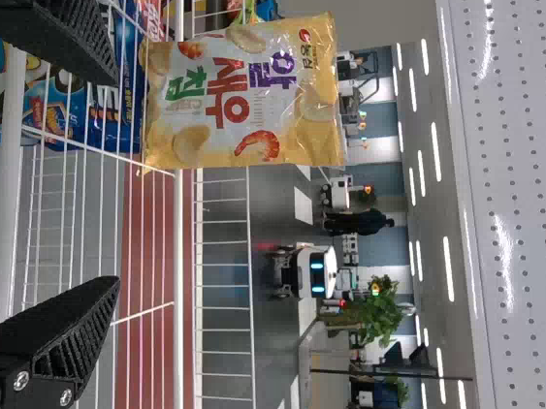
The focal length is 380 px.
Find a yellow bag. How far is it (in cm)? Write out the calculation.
Pixel: (247, 93)
Edges: (148, 105), (338, 89)
Apparent size = √((338 − 148)² + (105 − 89)²) = 191 px
Physical size ≈ 21.8 cm
Distance from the camera = focal length × physical size ÷ apparent size = 380 × 21.8 ÷ 191 = 43.4 cm
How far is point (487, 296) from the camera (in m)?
0.398
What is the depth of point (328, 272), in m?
4.335
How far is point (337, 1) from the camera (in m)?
2.043
